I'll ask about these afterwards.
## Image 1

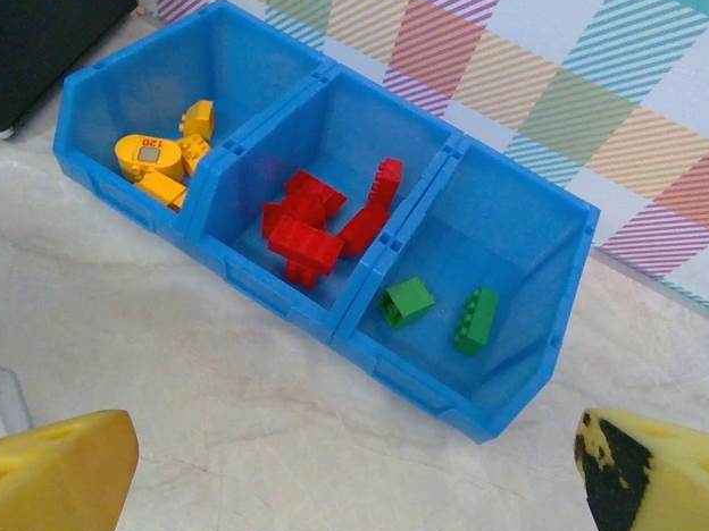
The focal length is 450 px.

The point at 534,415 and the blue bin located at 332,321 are 9 inches apart.
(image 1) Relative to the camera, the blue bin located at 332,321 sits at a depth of 15 inches.
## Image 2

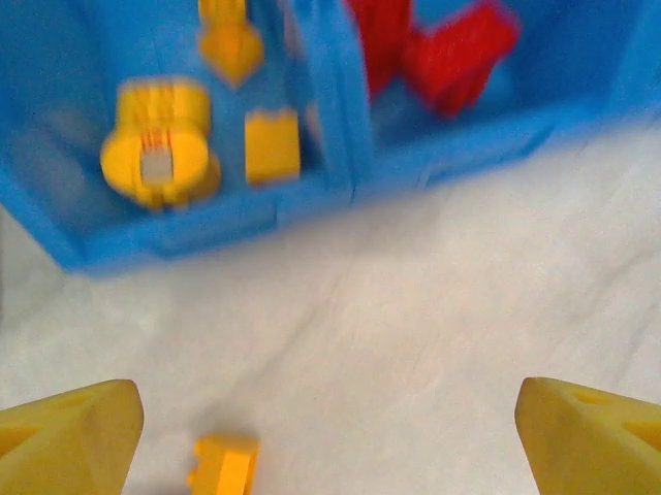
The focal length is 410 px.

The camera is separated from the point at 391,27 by 10 inches.
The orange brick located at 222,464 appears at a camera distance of 8 inches.
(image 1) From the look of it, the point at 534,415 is 17 inches from the camera.
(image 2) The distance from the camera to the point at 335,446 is 9 inches.
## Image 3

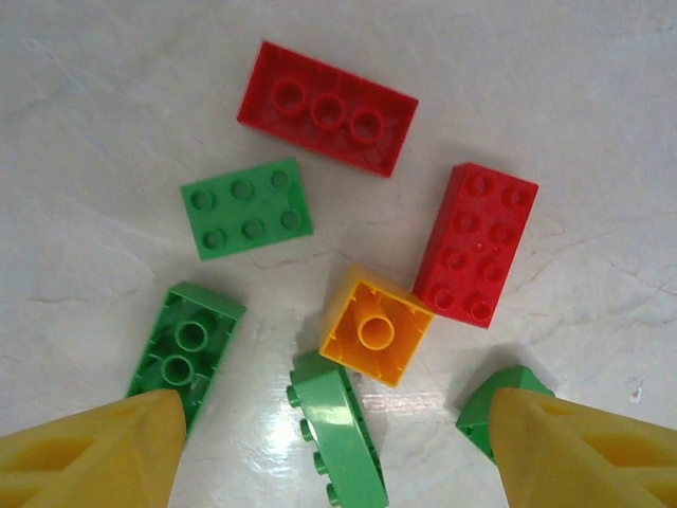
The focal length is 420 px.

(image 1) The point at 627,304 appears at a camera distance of 21 inches.
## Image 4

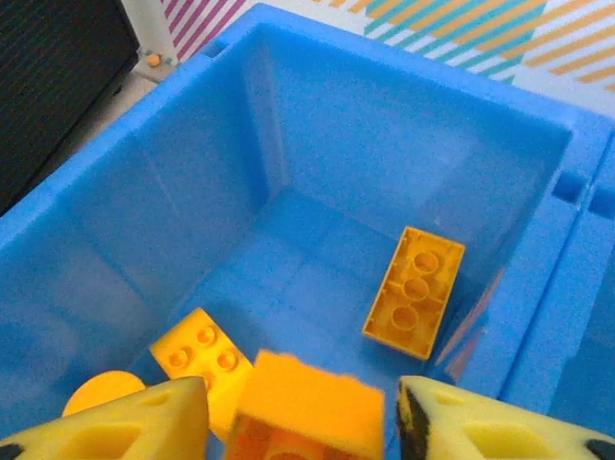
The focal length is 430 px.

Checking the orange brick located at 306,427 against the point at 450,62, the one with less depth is the orange brick located at 306,427.
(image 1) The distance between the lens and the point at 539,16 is 17 inches.
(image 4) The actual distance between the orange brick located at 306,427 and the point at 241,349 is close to 6 inches.
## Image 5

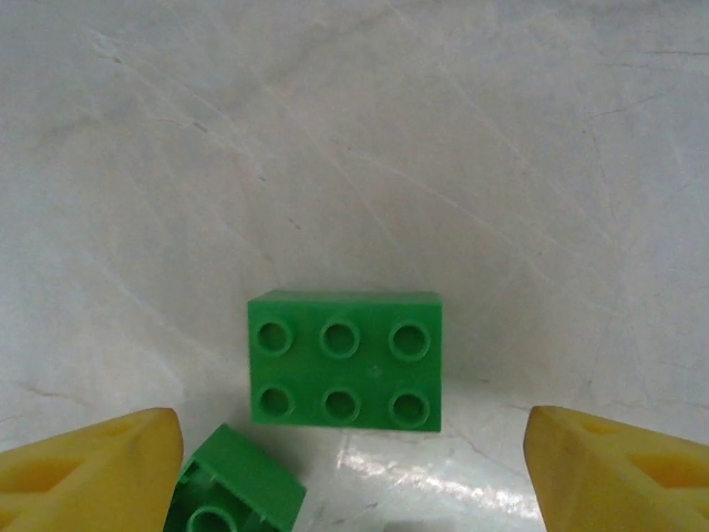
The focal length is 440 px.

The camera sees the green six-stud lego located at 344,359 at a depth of 4 inches.
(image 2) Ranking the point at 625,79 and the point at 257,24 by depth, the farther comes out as the point at 257,24.
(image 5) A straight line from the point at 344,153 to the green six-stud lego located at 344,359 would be 2 inches long.
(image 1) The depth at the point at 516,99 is 20 inches.
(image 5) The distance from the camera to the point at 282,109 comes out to 5 inches.
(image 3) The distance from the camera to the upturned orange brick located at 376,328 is 6 inches.
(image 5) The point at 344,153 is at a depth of 5 inches.
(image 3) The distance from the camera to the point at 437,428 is 8 inches.
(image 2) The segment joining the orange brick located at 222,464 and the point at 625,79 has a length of 11 inches.
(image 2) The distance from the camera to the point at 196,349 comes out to 10 inches.
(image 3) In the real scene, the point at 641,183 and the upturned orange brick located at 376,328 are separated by 6 inches, point to point.
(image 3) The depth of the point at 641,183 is 7 inches.
